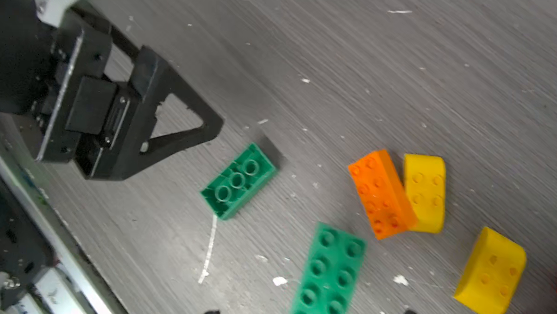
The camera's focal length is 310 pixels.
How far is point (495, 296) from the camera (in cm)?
24.1
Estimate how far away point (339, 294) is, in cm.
18.3
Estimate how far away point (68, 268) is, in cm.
29.5
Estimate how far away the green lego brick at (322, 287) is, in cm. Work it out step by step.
Actual size ~ 3.1 cm
Endpoints: (301, 282), (351, 296)
Apparent size = sqrt((351 - 301)**2 + (296 - 282)**2) = 52 px
Depth = focal length * actual size / apparent size = 310 * 3.1 / 52 = 18.5 cm
